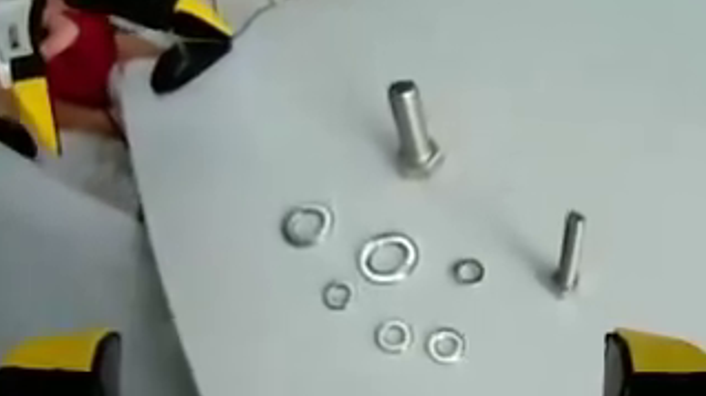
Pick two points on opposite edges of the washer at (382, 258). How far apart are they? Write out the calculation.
True span ≈ 3.5 cm
Opposite edges: (359, 258), (417, 258)
Span in the image = 417 - 359 = 58 px
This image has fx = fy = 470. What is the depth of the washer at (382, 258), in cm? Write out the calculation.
Distance = focal length * true span / span in the image = 470 * 3.5 / 58 = 28.4 cm
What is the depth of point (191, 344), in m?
0.266
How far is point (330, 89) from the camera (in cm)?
43.5
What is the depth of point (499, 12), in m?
0.461
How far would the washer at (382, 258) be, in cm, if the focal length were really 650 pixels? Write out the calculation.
Distance = focal length * true span / span in the image = 650 * 3.5 / 58 = 39.2 cm
